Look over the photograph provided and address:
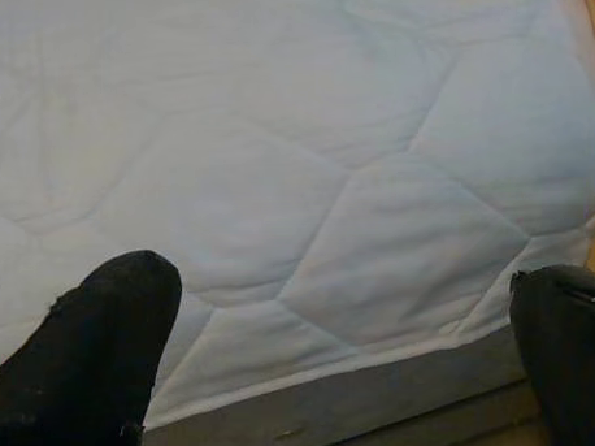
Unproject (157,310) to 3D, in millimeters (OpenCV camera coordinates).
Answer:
(-24, 15, 91)

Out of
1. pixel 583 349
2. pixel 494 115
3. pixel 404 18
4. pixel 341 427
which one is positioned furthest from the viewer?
pixel 341 427

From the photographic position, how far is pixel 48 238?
30.9cm

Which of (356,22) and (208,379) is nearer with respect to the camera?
(208,379)

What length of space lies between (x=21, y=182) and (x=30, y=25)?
153mm

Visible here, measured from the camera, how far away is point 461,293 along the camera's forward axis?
1.026 feet

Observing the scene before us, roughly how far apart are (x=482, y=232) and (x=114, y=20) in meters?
0.300

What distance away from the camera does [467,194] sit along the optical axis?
0.978ft

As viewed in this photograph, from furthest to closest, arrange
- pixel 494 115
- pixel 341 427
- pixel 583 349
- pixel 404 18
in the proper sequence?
pixel 341 427
pixel 404 18
pixel 494 115
pixel 583 349

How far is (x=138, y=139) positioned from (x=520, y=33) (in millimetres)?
242

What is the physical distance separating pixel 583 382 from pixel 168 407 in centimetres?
27.6

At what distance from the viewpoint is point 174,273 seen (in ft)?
0.339

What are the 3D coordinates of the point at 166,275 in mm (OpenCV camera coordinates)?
(-25, 10, 99)

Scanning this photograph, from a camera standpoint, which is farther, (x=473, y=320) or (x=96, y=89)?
(x=96, y=89)

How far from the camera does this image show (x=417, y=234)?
29.9 cm

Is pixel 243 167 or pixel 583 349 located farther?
pixel 243 167

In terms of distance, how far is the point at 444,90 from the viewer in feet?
1.020

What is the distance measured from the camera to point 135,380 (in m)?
0.079

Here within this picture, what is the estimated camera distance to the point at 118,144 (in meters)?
0.331

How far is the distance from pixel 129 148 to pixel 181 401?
0.157 m

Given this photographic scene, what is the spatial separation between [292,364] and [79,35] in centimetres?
28.3

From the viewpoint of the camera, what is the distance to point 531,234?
30.5cm

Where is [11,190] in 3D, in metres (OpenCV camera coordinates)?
(-0.180, -0.020, 0.329)
